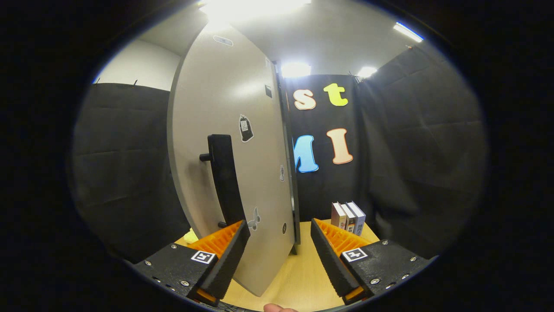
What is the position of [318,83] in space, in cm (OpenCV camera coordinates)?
(32.7, -76.6, 101.8)

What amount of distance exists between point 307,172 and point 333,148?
0.937ft

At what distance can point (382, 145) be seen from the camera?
0.850 m

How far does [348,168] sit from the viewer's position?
1.013 meters

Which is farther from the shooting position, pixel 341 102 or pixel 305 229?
pixel 341 102

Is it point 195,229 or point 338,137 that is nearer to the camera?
point 195,229

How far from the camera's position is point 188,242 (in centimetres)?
52.4

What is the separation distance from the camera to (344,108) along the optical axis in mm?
1004

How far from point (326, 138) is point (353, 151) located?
25.4 cm

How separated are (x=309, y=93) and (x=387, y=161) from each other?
86.4 cm

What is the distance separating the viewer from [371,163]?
37.37 inches

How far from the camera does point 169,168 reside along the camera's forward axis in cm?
91.8

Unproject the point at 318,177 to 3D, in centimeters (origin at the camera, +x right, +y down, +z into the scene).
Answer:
(28.4, 14.0, 103.8)

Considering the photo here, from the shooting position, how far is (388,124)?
76.5cm

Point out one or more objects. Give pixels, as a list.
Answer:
- light wooden counter [298,277]
- tall black bar handle [224,177]
- pale grey cabinet door [225,130]

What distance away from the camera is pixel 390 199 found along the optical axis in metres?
0.755

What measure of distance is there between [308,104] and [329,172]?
0.634 metres
